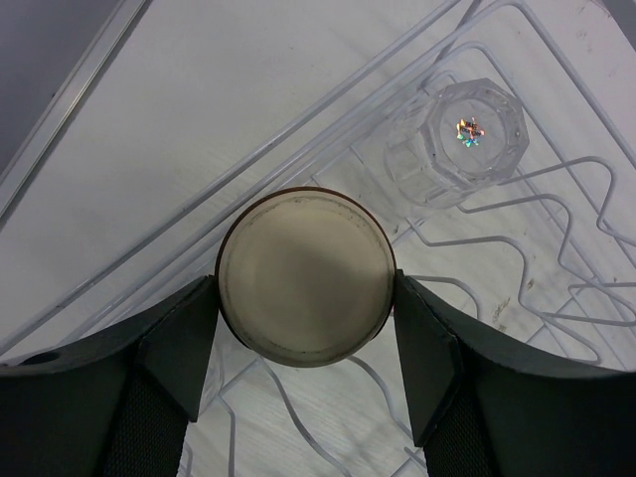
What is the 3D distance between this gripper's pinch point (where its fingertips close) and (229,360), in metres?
0.11

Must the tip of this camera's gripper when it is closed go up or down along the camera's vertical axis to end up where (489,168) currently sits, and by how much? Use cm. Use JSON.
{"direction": "up", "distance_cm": 5.6}

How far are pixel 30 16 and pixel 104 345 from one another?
9.08 inches

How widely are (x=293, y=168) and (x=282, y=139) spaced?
0.063 ft

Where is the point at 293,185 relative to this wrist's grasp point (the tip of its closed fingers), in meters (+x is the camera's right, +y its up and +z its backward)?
(-0.011, 0.060, -0.096)

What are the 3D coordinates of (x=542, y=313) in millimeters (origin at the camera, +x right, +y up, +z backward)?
(154, -51, -272)

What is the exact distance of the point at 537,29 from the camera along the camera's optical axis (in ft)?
0.89

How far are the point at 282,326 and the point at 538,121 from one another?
243mm

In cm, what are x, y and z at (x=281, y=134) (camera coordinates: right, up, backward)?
(-2.7, 6.7, -24.2)

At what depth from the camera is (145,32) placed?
9.13 inches

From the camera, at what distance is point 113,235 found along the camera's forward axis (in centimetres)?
22.8

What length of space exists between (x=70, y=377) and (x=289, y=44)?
23.5 centimetres

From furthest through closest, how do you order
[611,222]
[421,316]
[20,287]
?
[611,222] → [20,287] → [421,316]

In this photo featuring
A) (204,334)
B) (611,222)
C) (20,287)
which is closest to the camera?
(204,334)

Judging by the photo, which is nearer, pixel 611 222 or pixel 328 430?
pixel 328 430

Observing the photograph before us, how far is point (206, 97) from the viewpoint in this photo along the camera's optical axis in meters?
0.24

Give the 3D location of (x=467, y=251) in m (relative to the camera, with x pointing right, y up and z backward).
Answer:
(0.098, -0.007, -0.264)

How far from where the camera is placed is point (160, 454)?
0.10 metres

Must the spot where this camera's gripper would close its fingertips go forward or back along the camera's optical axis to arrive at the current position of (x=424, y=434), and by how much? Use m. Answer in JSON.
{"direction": "back", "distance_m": 0.042}

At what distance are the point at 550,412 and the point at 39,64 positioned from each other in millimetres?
287

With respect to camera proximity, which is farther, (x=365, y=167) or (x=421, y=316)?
(x=365, y=167)

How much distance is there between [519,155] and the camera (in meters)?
0.17

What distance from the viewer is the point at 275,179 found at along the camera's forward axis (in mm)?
243

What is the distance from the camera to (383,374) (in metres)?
0.25

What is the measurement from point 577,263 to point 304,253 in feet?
0.77

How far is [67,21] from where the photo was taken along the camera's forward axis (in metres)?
0.22

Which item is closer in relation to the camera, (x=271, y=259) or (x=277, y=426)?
(x=271, y=259)
